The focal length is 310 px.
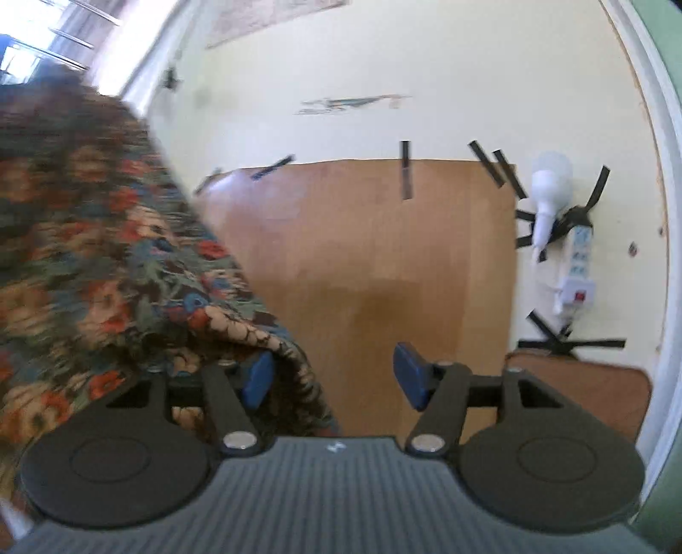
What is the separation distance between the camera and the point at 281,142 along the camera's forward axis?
61.9cm

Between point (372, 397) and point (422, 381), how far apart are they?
48.6 cm

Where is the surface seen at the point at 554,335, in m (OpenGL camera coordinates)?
(0.363, -0.097, -0.427)

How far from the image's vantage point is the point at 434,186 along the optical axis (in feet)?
1.73

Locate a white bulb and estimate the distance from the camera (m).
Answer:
(548, 191), 0.416 m

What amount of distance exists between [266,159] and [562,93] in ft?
2.10

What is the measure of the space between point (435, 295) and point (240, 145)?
0.52 metres

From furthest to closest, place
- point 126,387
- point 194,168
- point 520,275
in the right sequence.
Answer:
point 194,168 → point 520,275 → point 126,387

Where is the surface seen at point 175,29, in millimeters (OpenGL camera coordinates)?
(-542, 843, -727)

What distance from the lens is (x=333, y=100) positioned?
578mm

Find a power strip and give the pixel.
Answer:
[580, 264]

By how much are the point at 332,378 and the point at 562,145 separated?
2.029ft

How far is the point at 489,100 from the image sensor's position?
0.48m

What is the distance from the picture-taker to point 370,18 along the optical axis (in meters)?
0.54

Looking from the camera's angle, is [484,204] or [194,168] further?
[194,168]

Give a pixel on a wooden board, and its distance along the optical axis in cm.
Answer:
[367,264], 56.5 cm

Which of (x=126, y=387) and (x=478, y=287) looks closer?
(x=126, y=387)

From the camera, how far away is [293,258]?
60.9 centimetres

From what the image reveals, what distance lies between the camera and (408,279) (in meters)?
0.54

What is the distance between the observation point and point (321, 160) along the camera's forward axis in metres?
0.59
